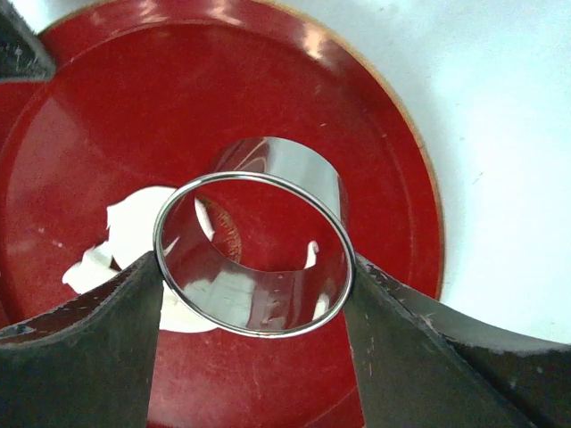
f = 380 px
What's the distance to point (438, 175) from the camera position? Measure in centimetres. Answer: 23.9
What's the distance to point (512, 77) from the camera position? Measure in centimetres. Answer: 23.3
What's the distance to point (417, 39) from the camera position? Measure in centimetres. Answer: 23.2
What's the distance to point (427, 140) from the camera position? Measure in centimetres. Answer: 23.7
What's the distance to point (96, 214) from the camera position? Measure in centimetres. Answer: 24.3
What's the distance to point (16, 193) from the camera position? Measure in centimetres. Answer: 24.2
